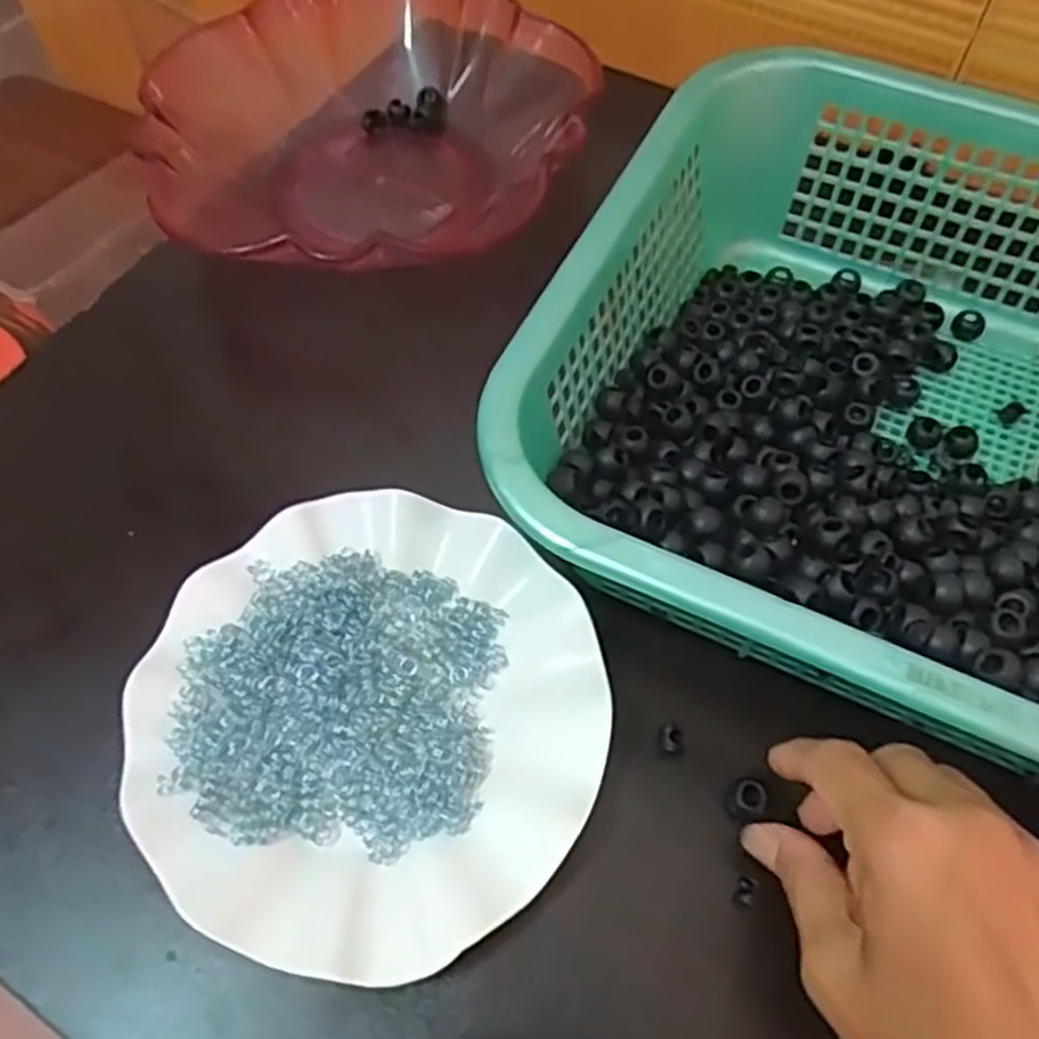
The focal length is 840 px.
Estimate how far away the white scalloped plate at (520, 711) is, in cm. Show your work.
Edge pixels: (371, 490), (371, 989)
Physical size ≈ 19.9 cm
Size in the image = 989 - 490 = 499 px
Distance from the camera = focal length * physical size / size in the image = 840 * 19.9 / 499 = 33.5 cm
